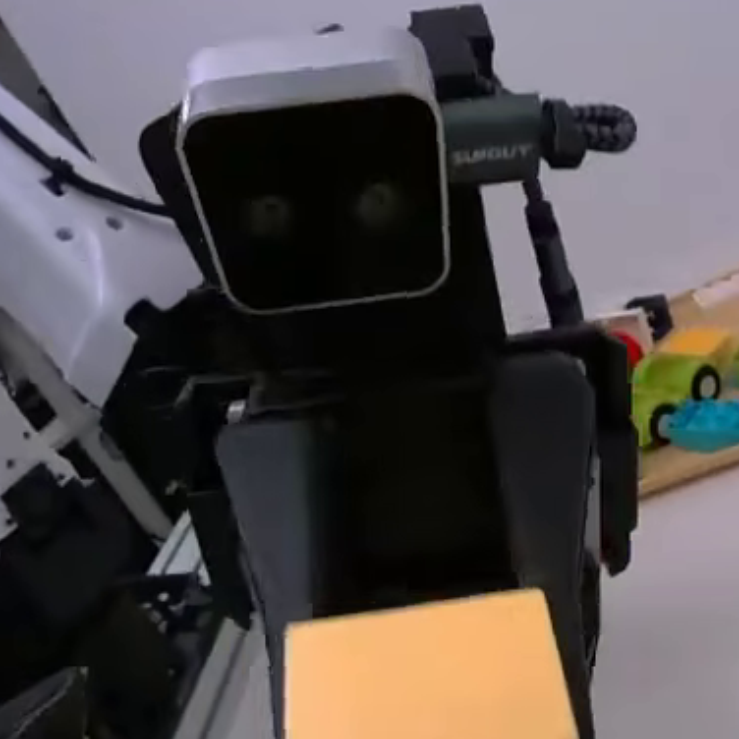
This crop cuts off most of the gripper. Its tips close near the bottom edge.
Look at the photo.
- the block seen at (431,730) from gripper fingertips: 1 cm
